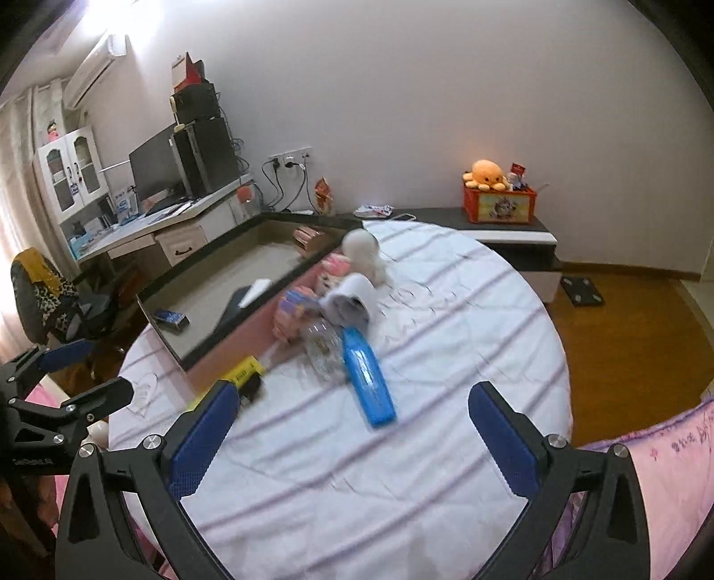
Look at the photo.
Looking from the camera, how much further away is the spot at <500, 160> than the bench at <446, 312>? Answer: approx. 0.797 m
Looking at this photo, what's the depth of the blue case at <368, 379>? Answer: approx. 0.215 m
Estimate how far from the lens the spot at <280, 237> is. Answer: approx. 0.479 m
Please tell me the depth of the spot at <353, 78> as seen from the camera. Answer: approx. 0.948 m
